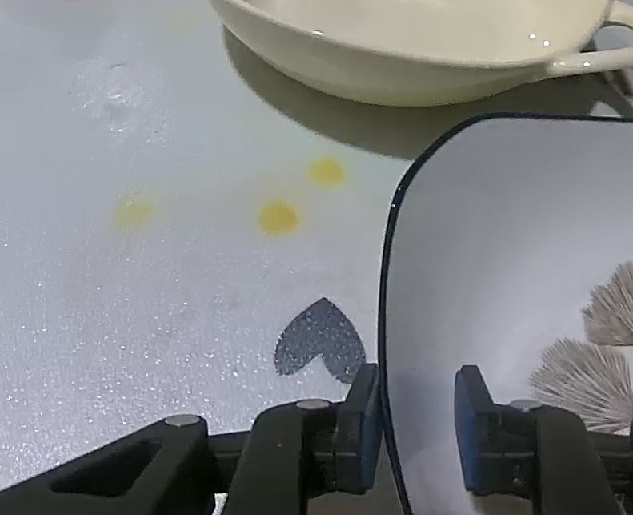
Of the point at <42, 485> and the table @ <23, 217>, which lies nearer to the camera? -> The point at <42, 485>
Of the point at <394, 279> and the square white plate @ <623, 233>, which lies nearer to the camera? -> The point at <394, 279>
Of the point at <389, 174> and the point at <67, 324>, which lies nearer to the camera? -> The point at <67, 324>
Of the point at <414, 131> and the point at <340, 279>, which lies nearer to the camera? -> The point at <340, 279>
